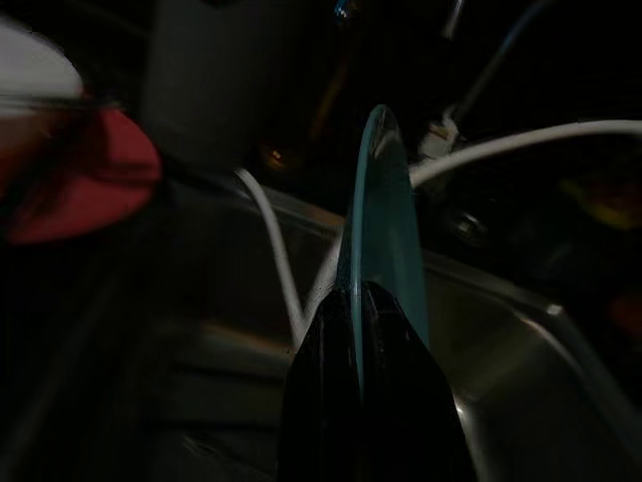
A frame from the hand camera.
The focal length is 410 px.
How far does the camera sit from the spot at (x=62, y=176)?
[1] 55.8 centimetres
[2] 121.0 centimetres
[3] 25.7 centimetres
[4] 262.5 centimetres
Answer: 3
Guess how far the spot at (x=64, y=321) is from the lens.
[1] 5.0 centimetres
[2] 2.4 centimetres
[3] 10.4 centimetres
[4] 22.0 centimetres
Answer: 4
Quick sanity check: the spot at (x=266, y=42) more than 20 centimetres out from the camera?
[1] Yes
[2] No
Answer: 1
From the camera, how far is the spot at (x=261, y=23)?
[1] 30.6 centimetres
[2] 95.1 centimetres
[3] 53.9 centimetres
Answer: 1
